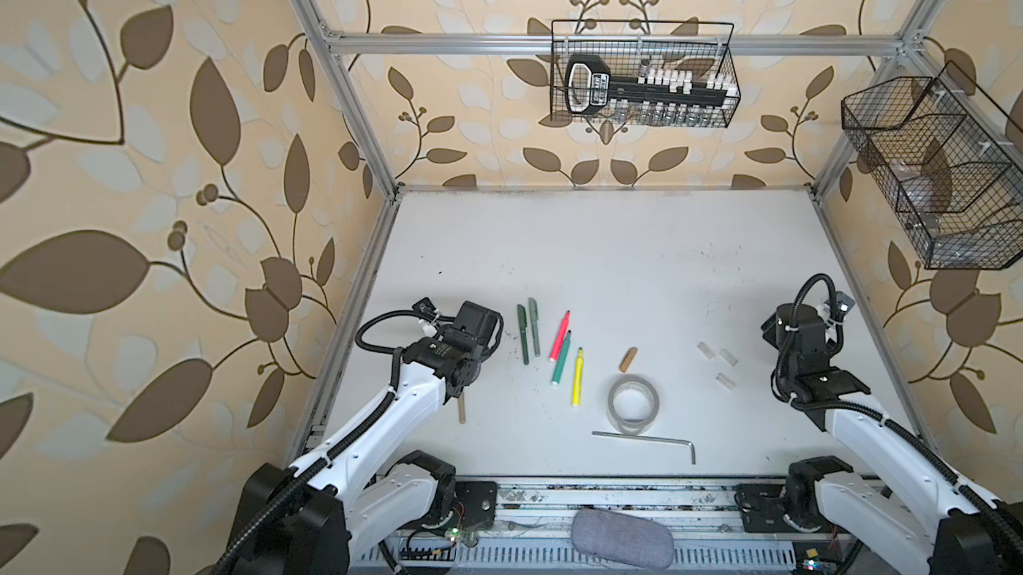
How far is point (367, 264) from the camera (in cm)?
113.6
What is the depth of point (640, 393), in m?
0.868
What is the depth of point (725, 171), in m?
1.218
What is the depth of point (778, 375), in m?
0.666
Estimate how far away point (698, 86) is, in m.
0.843
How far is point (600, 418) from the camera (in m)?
0.852
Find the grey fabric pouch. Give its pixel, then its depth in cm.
(615, 537), 69.4 cm
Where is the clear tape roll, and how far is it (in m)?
(634, 403), 0.863 m
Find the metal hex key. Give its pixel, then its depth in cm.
(649, 438), 82.3 cm
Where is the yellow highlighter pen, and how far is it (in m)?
(577, 379), 0.890 m
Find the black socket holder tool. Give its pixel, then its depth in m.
(590, 88), 0.852 m
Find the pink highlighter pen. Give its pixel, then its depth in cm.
(555, 350), 92.4 cm
